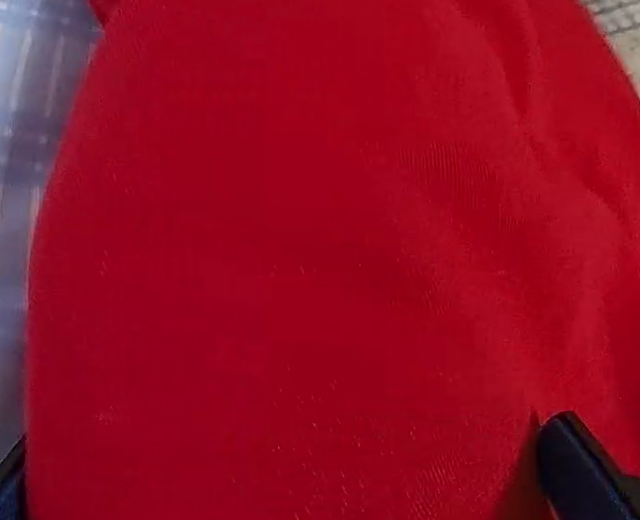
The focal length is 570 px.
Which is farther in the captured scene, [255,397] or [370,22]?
[370,22]

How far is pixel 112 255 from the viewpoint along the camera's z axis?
8.6cm

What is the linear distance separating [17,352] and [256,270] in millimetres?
62

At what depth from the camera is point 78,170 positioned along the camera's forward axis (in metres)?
0.092

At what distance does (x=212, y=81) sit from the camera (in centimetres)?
9.2

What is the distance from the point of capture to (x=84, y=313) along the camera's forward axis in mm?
85

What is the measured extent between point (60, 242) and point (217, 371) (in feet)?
0.117

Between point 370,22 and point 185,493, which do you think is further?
point 370,22

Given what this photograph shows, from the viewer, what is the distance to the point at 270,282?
0.086 meters

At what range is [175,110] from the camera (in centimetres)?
9.1

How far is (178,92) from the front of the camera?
0.301ft

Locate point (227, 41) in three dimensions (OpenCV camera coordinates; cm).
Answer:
(-1.6, -3.9, 9.5)

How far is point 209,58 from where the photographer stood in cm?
9.4

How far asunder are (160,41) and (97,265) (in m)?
0.042

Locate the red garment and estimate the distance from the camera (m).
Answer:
(372, 273), 0.090 m

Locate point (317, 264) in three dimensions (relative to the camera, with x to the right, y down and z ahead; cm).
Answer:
(0.0, 0.1, 8.8)
